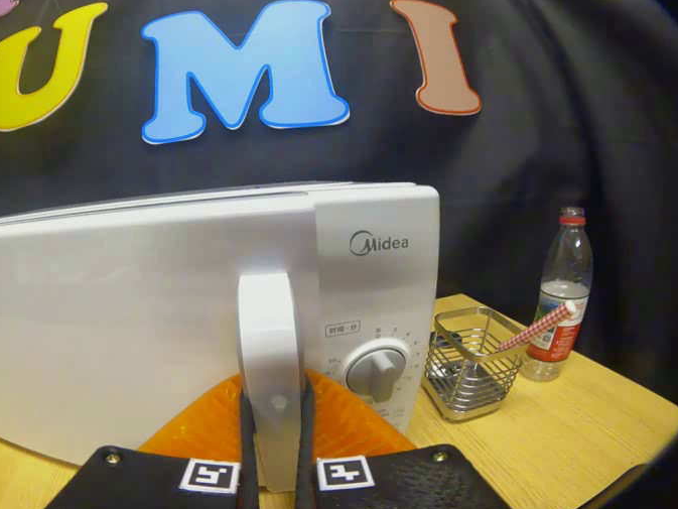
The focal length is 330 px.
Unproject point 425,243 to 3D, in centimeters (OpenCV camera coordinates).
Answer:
(4.2, -0.6, 15.6)

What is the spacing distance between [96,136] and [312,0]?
468 millimetres

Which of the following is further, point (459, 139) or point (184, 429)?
point (459, 139)

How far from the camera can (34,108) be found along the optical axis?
33.8cm

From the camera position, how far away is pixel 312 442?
3.25 inches

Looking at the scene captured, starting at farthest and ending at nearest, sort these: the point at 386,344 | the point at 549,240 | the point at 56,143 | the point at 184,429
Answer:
the point at 549,240 → the point at 56,143 → the point at 386,344 → the point at 184,429

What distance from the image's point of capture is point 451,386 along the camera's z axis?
10.84 inches

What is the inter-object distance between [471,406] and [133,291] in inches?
11.59

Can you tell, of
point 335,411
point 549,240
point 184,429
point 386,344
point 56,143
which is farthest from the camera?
point 549,240

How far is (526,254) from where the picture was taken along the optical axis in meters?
0.57

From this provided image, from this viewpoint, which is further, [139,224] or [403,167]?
[403,167]

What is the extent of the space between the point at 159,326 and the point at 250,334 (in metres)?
0.05

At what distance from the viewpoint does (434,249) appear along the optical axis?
15.8cm

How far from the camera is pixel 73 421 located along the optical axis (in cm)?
11.7

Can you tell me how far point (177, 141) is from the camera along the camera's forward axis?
422 mm

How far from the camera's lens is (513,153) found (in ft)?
1.73

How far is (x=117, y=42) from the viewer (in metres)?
0.36

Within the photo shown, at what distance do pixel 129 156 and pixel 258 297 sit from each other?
45.3 cm

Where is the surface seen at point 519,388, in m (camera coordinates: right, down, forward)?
(0.205, 0.165, 0.294)

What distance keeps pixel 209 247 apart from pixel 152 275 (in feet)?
0.09

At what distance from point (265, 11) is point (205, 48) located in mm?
136

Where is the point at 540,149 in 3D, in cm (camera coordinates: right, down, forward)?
(40.9, -22.4, 53.2)

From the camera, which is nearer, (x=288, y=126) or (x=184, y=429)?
(x=184, y=429)
